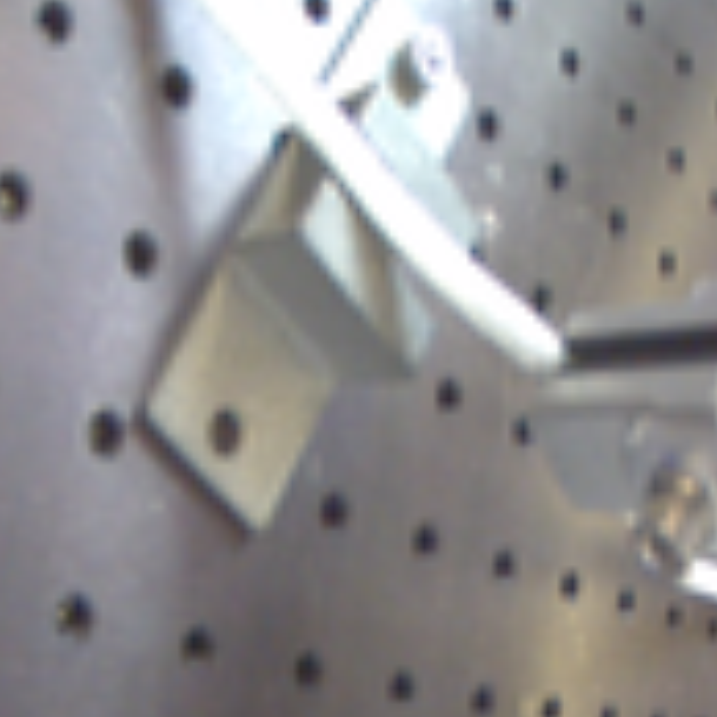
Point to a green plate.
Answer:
I don't see any green plate in this image.
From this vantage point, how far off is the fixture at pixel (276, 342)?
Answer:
About 0.168m.
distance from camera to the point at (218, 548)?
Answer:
It's about 0.163m away.
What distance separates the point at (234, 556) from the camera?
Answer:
0.165m, roughly.
